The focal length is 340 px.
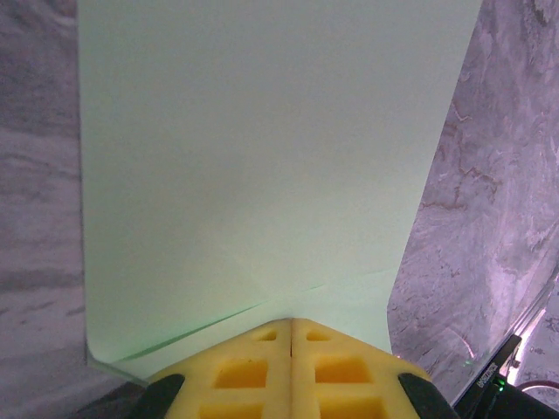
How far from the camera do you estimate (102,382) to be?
2.41 inches

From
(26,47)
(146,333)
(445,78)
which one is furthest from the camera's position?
(445,78)

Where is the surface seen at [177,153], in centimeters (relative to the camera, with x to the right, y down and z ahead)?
(-1.8, -1.0, 5.7)

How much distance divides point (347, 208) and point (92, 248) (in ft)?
0.21

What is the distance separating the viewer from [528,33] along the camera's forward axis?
0.14 metres

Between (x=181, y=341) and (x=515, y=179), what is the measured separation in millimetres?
211

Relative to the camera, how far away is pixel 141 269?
0.06 metres

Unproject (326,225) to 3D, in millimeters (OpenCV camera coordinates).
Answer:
(11, 4, 91)

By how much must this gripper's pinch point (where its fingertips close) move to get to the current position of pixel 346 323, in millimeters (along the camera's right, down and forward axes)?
(20, 3, 21)

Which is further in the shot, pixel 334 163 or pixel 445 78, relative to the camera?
pixel 445 78

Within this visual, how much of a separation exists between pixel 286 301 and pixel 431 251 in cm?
8.5

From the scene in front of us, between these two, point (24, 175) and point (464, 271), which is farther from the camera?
point (464, 271)

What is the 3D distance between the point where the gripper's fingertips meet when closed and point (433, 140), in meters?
0.08

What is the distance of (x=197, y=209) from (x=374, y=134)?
5.4 centimetres

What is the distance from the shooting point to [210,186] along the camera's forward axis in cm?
6.4

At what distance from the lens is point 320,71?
0.07m

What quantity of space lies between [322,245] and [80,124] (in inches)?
2.50

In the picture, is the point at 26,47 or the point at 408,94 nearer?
the point at 26,47

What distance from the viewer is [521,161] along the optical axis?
199 millimetres

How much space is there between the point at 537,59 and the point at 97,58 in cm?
19.6

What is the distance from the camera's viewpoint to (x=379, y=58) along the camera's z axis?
3.33 inches

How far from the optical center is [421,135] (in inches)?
4.34

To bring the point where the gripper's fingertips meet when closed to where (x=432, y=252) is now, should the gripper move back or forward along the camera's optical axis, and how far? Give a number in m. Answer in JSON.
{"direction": "forward", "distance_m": 0.056}

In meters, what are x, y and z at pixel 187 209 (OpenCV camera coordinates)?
(-0.017, 0.000, 0.062)

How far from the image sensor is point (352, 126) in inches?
3.39

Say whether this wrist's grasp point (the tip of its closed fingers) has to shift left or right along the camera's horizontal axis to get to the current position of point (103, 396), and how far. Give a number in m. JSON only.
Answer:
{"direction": "left", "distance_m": 0.034}

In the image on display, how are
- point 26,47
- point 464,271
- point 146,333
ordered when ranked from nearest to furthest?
point 26,47 < point 146,333 < point 464,271
